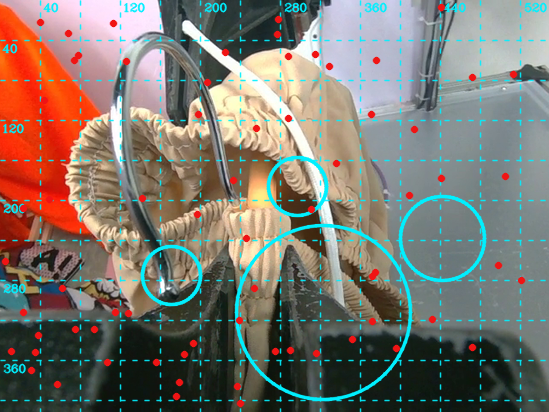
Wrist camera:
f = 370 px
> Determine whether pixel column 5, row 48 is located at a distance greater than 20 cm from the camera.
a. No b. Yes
b
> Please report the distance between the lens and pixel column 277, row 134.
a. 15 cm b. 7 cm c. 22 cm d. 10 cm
a
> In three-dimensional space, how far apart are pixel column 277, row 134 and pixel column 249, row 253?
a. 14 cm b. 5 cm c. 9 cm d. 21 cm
b
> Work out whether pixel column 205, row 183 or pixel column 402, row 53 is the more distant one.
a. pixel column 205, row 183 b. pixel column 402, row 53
b
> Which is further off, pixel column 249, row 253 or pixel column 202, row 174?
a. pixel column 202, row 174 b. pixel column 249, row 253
a
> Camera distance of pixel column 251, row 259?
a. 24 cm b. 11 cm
b
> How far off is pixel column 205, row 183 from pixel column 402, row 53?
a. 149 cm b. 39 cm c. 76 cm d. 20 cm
c
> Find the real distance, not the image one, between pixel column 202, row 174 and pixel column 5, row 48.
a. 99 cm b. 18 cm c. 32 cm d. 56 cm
d
